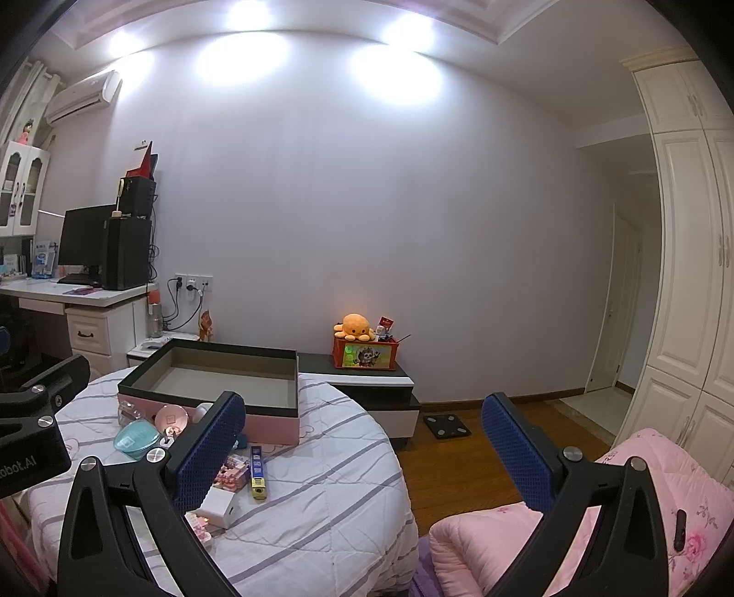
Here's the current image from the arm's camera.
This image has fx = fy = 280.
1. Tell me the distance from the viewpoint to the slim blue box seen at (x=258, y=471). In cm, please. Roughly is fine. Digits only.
28
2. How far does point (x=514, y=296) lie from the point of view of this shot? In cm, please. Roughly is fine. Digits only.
184
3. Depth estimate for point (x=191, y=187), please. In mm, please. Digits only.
1272
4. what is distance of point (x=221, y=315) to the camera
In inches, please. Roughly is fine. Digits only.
57
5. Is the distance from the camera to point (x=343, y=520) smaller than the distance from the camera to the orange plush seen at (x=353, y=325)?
Yes
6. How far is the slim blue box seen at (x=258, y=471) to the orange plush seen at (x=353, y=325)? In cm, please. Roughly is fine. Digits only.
116
